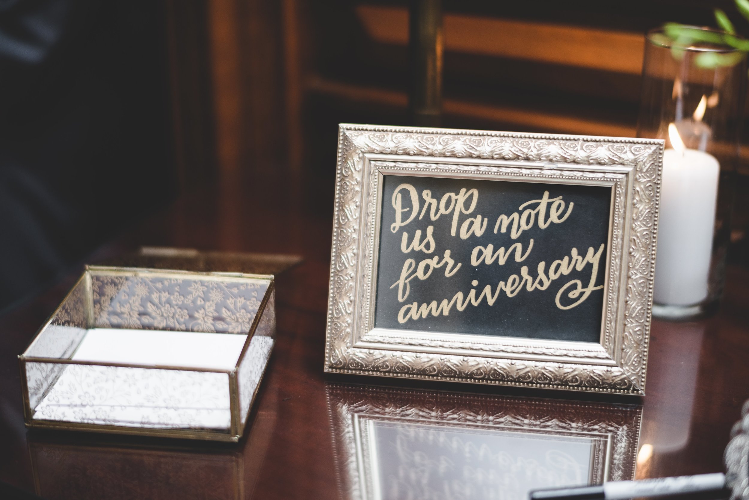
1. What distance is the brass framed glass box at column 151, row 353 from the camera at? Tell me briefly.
664mm or so.
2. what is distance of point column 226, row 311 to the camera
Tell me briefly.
That's 690mm.
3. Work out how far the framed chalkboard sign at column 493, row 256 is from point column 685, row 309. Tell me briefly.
Roughly 186mm.
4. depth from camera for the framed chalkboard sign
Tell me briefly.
Its depth is about 643mm.
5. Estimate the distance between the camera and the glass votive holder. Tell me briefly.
The camera is 708mm from the glass votive holder.
